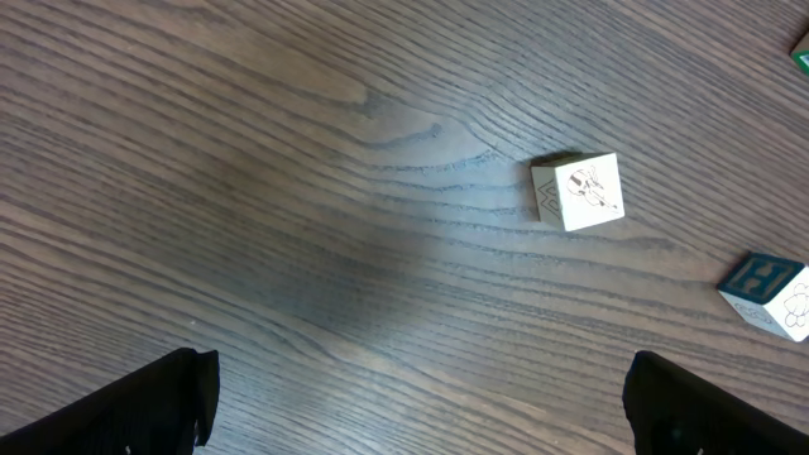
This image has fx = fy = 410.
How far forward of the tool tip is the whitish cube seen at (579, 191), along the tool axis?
10.6 cm
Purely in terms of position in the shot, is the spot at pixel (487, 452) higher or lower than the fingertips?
Lower
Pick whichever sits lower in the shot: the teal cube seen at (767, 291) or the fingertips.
The fingertips
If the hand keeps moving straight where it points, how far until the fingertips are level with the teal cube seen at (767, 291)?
10.8 cm
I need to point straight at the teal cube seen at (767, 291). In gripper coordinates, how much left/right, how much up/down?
Right: 19.1 cm; down: 5.2 cm
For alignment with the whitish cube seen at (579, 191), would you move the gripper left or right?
Right
